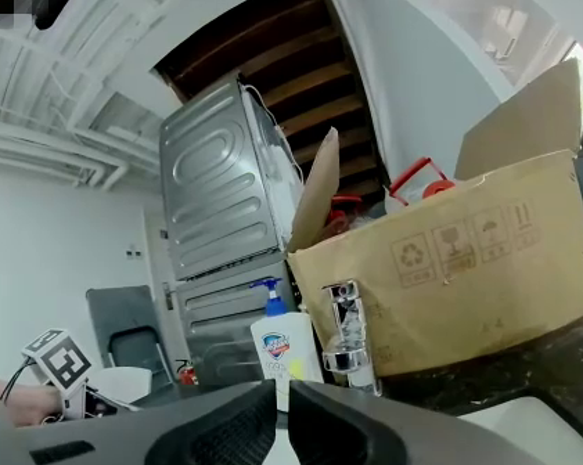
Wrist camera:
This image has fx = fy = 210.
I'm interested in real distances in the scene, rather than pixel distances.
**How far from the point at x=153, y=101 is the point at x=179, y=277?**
1.585m

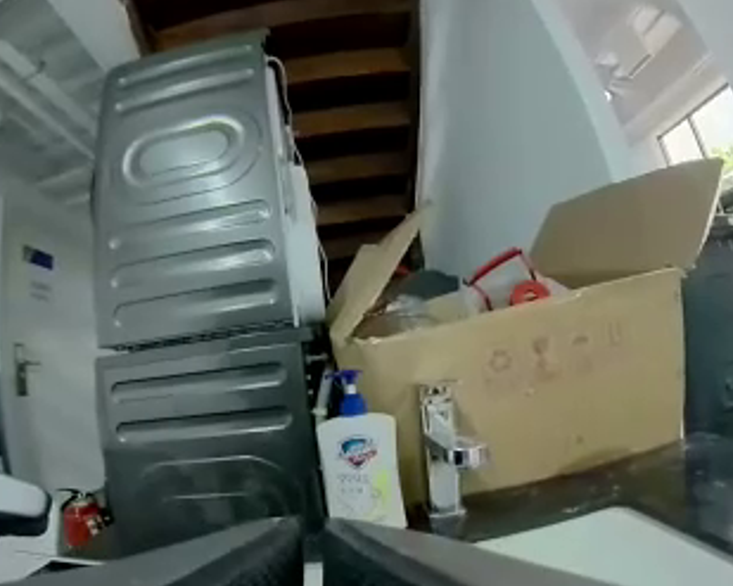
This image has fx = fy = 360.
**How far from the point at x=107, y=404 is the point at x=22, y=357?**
1.912m

